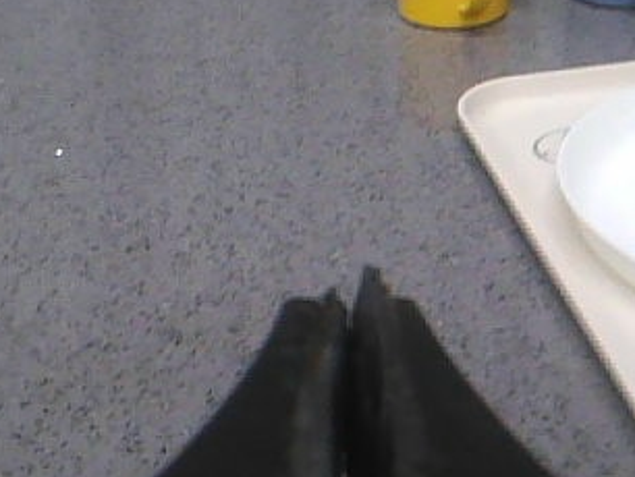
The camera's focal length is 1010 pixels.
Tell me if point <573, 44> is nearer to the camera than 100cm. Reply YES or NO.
YES.

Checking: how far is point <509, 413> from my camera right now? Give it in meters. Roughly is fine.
0.32m.

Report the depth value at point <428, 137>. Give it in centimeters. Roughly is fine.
48cm.

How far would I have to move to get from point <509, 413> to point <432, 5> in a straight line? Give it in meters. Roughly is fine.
0.33m.

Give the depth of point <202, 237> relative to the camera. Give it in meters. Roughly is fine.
0.41m.

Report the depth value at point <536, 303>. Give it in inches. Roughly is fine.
14in.

